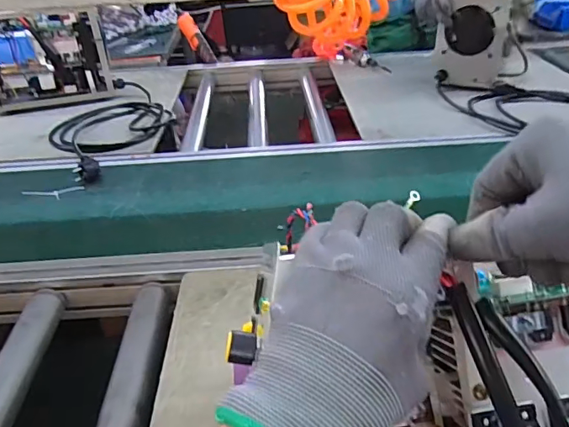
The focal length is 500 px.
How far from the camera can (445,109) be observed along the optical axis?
112.9 centimetres

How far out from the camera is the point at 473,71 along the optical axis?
123.8 cm

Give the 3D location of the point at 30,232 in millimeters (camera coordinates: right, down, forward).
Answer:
(-409, 31, 794)

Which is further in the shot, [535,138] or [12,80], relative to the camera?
[12,80]

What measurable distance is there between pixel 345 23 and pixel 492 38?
2.775 feet

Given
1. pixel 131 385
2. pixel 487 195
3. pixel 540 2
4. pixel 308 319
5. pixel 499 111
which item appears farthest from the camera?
pixel 540 2

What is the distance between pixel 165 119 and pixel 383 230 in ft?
3.21

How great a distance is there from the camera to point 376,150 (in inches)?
39.07

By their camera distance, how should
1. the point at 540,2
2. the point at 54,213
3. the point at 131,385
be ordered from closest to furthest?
the point at 131,385
the point at 54,213
the point at 540,2

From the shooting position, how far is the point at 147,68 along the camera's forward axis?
1.53 meters

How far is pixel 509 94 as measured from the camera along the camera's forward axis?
1.19 meters

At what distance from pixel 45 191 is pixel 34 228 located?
0.12m

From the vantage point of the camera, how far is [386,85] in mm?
1257

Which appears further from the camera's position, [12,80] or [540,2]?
[540,2]

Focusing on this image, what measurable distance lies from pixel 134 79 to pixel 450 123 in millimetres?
922

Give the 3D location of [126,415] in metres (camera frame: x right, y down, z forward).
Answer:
(-0.167, 0.213, 0.521)

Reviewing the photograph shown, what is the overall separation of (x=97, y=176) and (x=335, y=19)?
1.985ft

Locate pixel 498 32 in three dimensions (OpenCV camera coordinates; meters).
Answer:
(0.504, -0.426, 1.170)

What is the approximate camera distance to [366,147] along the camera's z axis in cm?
100.7

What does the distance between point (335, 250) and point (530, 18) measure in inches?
72.46

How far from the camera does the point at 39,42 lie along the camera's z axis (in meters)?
1.21

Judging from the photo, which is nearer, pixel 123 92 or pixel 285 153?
pixel 285 153

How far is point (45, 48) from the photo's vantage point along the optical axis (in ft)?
4.02
